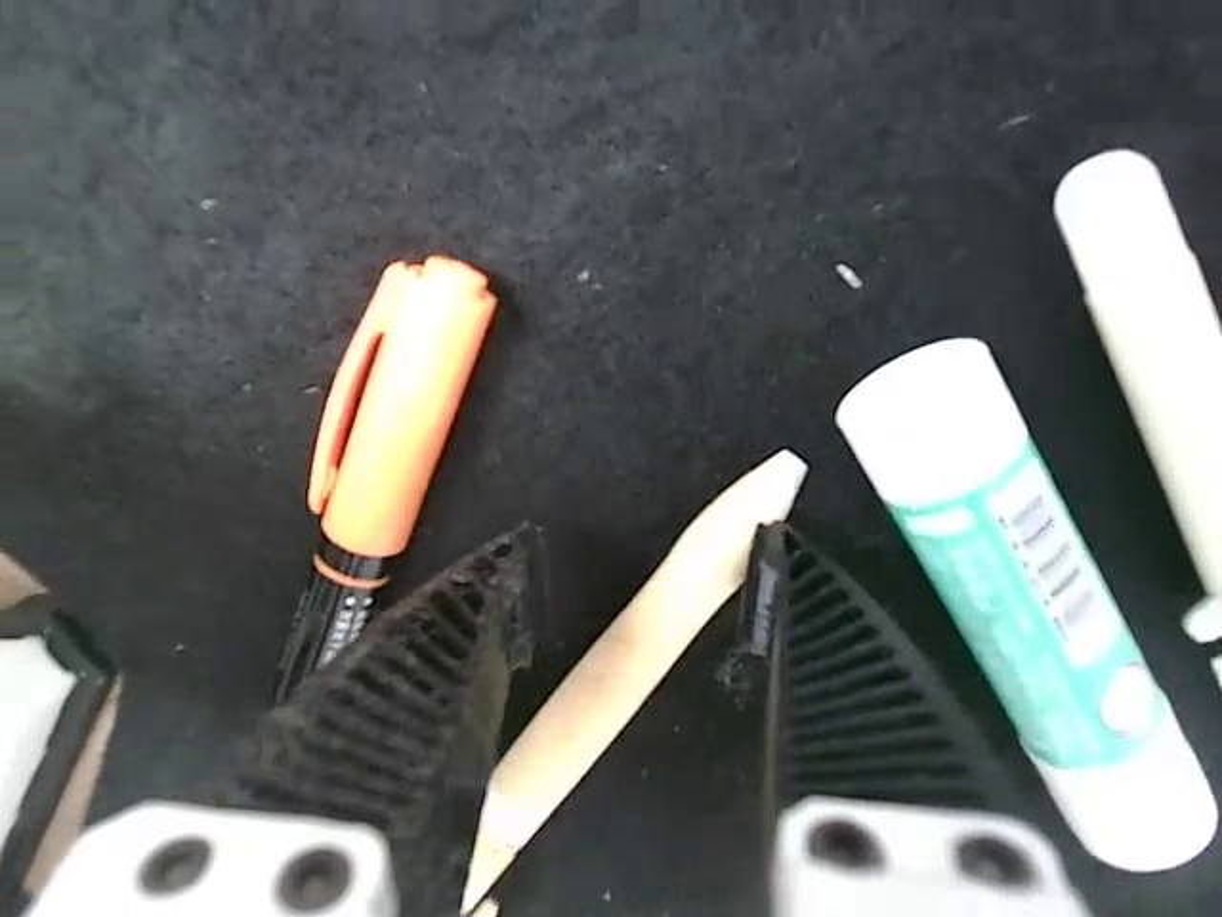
- the white glue stick at pixel column 936, row 430 length: 3.2 in
- the white glue stick at pixel column 936, row 430 grasp width: 0.7 in
- real distance the orange marker at pixel column 405, row 367 to the white glue stick at pixel column 936, row 430: 2.6 in
